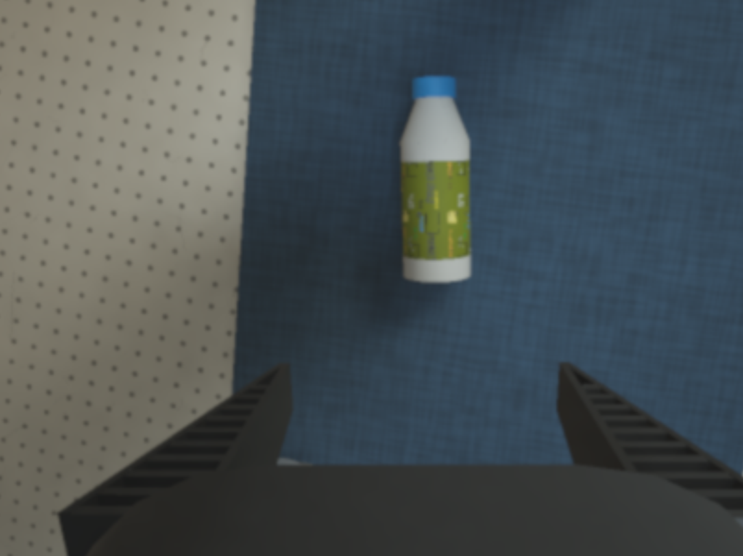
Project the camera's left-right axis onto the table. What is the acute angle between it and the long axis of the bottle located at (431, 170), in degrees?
88
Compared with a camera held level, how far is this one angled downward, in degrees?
74
